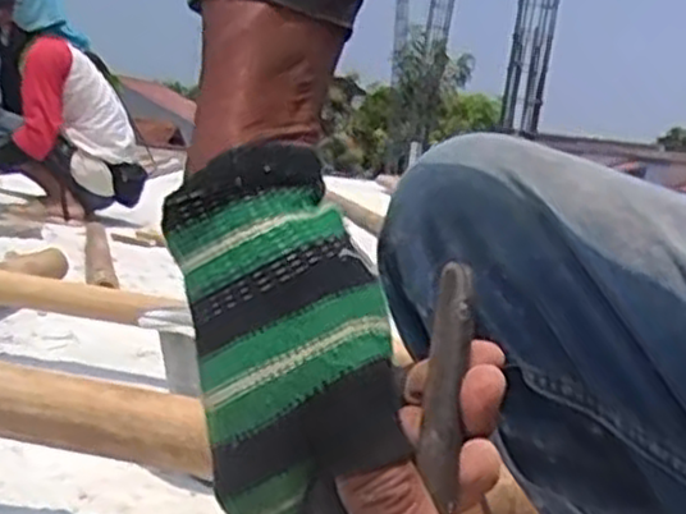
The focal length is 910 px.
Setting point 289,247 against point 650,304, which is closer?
point 289,247

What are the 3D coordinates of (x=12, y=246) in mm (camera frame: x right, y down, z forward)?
(-781, -26, 2115)

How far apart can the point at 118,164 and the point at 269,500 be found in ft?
7.911

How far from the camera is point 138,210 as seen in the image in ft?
8.729

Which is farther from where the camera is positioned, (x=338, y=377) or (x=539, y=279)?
(x=539, y=279)

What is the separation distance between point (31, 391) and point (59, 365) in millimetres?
546

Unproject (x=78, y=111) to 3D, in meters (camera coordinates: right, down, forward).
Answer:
(-0.741, -0.408, 2.522)

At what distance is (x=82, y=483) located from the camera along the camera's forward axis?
34.79 inches

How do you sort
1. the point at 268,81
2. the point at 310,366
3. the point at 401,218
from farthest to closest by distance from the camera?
the point at 401,218 → the point at 268,81 → the point at 310,366

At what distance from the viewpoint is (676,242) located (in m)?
0.423

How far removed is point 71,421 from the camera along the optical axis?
2.378 ft

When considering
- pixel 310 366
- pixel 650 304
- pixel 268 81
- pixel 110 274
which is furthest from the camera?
pixel 110 274

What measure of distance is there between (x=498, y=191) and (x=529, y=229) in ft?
0.083

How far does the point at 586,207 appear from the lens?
0.439m

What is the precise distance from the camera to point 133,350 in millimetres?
1362

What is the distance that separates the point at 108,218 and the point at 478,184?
228.2 centimetres

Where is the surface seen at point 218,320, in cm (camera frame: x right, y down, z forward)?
(-4.1, 2.1, 29.4)

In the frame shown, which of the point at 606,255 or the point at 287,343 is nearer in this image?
the point at 287,343

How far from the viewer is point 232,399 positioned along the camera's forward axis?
283mm

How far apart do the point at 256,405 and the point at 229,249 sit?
0.051m

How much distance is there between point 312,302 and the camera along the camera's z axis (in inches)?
11.20

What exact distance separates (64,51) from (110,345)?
1.405 metres

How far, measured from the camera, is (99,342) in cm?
136.4
